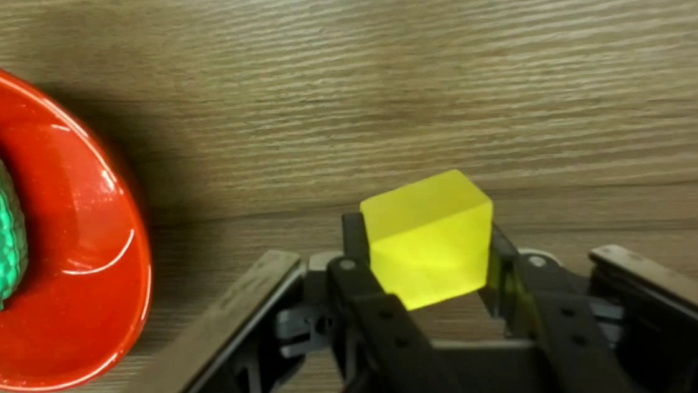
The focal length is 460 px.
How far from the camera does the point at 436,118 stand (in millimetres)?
205

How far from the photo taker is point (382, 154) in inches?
8.42

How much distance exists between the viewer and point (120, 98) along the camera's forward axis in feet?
0.72

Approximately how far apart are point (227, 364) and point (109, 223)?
185 mm

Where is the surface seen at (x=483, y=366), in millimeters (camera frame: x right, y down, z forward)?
(27, 34, 91)

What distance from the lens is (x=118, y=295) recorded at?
0.779 ft

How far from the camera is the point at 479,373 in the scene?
89 mm

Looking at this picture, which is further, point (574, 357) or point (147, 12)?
point (147, 12)

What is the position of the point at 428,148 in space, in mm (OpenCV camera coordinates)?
(37, -22, 210)

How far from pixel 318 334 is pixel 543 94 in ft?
0.47

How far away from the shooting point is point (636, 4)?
0.18 m

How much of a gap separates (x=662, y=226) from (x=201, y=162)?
21.9cm

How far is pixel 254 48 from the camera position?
0.20m

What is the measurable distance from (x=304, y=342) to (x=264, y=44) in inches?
5.40

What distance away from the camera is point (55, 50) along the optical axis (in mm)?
214

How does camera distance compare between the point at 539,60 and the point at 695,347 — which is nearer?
the point at 695,347

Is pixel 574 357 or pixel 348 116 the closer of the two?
pixel 574 357

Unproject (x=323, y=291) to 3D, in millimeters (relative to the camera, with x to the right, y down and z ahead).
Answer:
(-7, 26, 123)

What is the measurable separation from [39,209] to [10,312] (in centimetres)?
5.8

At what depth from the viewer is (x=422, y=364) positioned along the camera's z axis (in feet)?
0.26

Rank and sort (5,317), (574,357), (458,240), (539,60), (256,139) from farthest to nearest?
(5,317), (256,139), (539,60), (458,240), (574,357)

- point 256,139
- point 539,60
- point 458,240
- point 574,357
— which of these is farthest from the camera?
point 256,139

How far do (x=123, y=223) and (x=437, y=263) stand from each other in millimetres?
176
